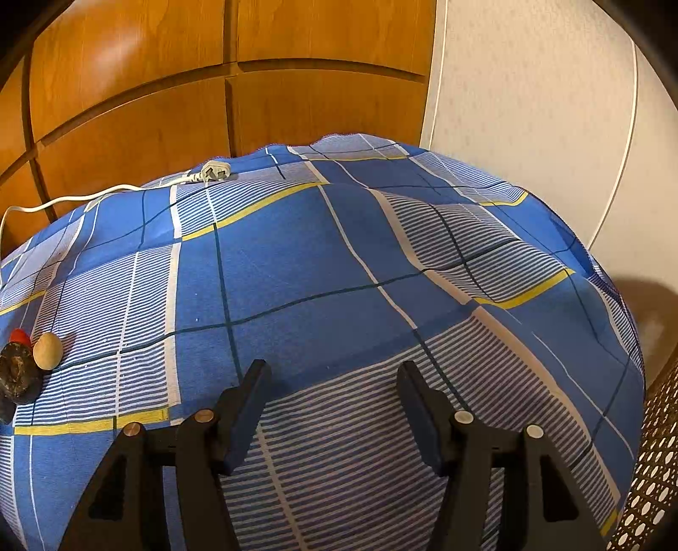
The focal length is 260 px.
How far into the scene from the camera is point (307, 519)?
7.2 centimetres

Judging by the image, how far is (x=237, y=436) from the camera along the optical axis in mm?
68

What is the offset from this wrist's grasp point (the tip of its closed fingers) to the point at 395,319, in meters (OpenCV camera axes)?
(0.035, -0.023, 0.018)

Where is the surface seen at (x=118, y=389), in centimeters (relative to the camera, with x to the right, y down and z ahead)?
(-11.9, 5.2, 10.1)

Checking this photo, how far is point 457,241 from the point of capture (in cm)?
18.4

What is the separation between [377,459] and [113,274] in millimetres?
234

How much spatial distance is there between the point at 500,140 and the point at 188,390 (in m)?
0.519

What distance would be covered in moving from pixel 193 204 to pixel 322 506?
0.247 m

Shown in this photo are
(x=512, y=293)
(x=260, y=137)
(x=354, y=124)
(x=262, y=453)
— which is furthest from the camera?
(x=354, y=124)

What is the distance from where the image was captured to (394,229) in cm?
19.3

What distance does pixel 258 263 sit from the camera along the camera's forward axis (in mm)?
175

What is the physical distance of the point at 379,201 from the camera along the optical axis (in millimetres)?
196

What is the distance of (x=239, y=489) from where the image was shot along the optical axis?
78 mm

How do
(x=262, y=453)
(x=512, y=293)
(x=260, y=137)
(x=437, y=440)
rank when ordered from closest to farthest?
(x=437, y=440) → (x=262, y=453) → (x=512, y=293) → (x=260, y=137)

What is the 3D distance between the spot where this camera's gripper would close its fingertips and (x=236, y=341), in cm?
5.4

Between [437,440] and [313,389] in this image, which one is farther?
[313,389]

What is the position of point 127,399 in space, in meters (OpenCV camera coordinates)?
(-0.109, 0.055, 0.098)

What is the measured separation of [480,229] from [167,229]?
276 millimetres

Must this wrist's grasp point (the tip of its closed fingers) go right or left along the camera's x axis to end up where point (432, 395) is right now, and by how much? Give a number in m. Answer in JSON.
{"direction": "right", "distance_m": 0.035}

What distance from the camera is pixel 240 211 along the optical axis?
20.7cm

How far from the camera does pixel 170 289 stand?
0.156 m

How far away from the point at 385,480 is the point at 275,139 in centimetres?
46.5

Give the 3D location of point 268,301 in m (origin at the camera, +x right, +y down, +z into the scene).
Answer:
(-0.039, 0.003, 0.152)

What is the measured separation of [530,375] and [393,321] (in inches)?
3.28

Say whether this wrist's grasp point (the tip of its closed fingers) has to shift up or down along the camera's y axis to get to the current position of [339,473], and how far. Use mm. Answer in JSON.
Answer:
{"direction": "down", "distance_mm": 35}

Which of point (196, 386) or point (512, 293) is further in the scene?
point (512, 293)

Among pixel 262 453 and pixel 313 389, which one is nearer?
pixel 262 453
